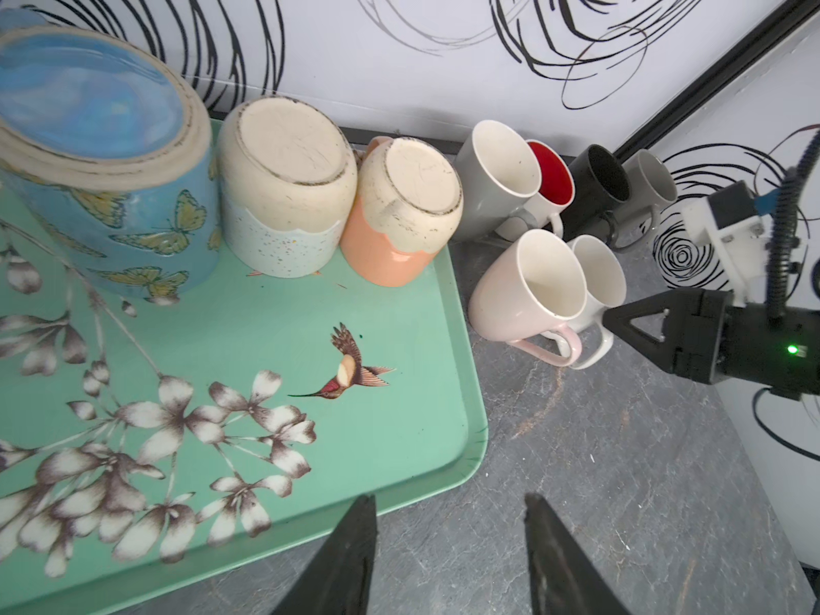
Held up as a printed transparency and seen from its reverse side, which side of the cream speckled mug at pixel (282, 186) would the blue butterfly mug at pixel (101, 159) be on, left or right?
right
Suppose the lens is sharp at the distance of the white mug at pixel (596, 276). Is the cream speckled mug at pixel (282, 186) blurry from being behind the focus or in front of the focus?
in front of the focus
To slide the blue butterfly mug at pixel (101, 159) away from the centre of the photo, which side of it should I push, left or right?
right
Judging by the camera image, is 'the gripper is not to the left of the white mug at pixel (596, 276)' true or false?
false
